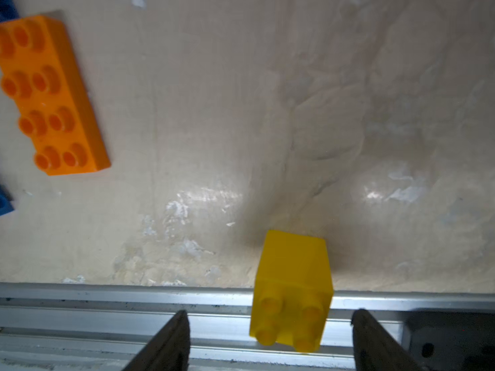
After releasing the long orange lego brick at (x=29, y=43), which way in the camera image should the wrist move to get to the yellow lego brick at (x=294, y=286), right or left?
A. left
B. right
B
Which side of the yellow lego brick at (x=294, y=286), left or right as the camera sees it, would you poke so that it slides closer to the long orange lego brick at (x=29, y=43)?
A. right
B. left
A
